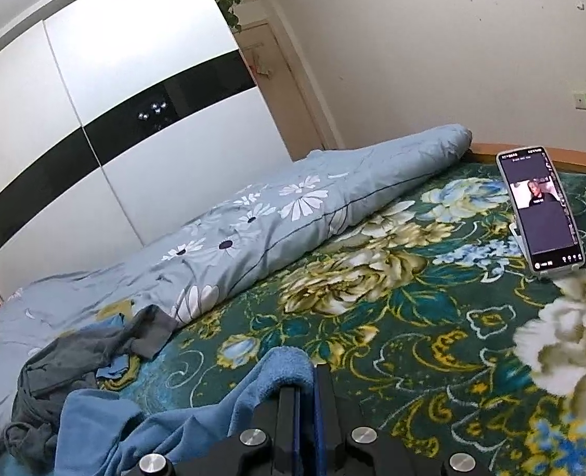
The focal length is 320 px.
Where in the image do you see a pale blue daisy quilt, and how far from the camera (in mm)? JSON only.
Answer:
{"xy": [250, 226], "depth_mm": 722}

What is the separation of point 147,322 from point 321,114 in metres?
3.30

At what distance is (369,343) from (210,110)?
179.4cm

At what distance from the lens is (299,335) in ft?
1.32

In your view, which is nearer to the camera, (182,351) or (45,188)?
(182,351)

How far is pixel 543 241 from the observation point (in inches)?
11.39

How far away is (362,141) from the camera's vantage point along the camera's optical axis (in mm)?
3084

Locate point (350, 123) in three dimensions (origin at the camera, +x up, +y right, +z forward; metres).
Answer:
(1.185, 0.574, 3.102)

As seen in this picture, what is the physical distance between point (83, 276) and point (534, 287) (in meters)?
1.77

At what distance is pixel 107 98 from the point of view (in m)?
1.53

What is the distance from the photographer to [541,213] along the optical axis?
298mm

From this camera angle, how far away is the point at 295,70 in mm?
3268

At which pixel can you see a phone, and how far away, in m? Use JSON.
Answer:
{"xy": [541, 210], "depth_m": 0.299}

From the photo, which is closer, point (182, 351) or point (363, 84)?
point (182, 351)

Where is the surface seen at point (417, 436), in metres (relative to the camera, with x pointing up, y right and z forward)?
(-0.156, 0.101, 0.205)

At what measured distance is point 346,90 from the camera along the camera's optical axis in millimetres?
2818

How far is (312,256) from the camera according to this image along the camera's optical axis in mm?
611

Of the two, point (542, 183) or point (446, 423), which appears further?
point (542, 183)

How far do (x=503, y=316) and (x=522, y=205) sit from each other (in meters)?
0.14

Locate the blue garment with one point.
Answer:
(157, 434)
